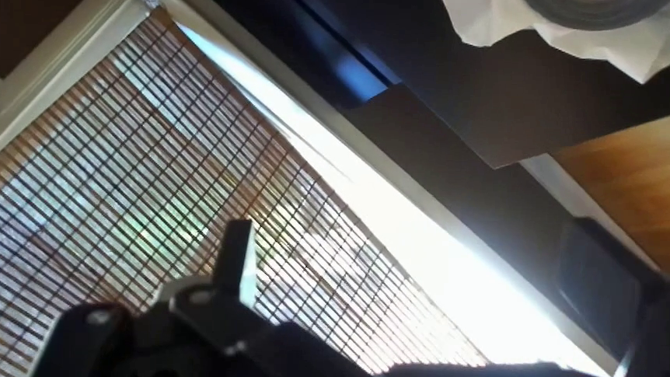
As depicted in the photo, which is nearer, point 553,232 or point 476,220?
point 476,220

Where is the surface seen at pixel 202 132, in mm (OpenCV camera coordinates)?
(-314, -132, 1327)

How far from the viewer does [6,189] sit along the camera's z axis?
1.078 meters

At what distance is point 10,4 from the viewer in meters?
1.065

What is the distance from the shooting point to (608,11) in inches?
22.94

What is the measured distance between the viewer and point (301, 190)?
1466 millimetres

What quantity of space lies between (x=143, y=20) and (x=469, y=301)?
122.3 cm

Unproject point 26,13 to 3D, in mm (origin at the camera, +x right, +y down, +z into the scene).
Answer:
(-608, -345, 1082)

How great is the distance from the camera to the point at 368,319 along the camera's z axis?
1.544m

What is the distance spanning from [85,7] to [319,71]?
53.1 cm

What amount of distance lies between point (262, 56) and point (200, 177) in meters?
0.322

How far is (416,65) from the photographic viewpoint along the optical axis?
80.8 cm

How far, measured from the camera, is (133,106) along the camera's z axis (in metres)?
1.241

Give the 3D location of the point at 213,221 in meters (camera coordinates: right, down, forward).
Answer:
(-0.285, 0.078, 1.321)

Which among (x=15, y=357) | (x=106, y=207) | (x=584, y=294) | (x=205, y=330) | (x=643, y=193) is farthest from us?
(x=643, y=193)

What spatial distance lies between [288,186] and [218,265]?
131.7cm

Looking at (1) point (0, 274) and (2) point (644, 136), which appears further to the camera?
(2) point (644, 136)

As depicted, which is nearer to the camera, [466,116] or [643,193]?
[466,116]

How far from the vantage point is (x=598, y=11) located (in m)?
0.586

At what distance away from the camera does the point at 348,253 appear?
60.50 inches

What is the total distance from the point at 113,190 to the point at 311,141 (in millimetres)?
509

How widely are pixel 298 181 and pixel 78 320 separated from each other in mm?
1360

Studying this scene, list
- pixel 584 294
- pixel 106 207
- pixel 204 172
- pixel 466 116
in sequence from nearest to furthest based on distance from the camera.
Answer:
pixel 584 294
pixel 466 116
pixel 106 207
pixel 204 172
